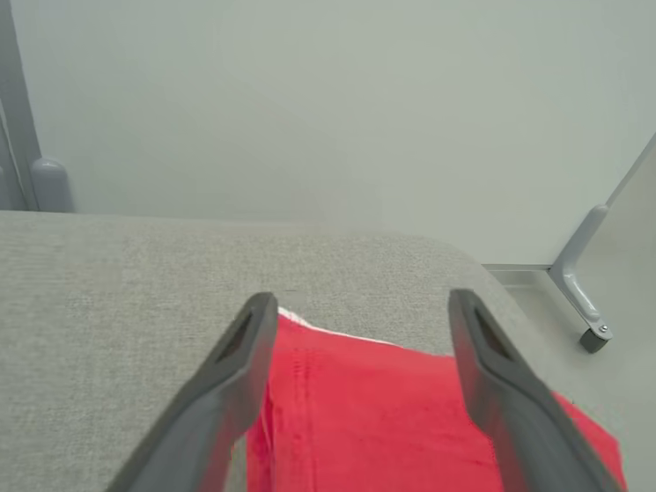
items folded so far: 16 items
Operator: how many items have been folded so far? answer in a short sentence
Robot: 16 items have been folded so far.
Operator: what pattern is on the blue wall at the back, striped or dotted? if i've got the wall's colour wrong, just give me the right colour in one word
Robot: white
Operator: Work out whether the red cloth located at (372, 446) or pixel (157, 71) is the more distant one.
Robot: When the red cloth located at (372, 446) and pixel (157, 71) are compared by camera distance, the farther is pixel (157, 71).
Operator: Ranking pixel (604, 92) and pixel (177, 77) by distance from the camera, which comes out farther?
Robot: Seen from the camera, of pixel (604, 92) and pixel (177, 77) the further one is pixel (604, 92).
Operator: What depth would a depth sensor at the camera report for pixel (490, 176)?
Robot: Looking through the camera, pixel (490, 176) is about 75.4 cm away.
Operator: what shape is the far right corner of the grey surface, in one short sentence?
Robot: it's a rounded corner.
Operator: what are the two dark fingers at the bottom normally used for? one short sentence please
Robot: they're used for gripping and picking things up.
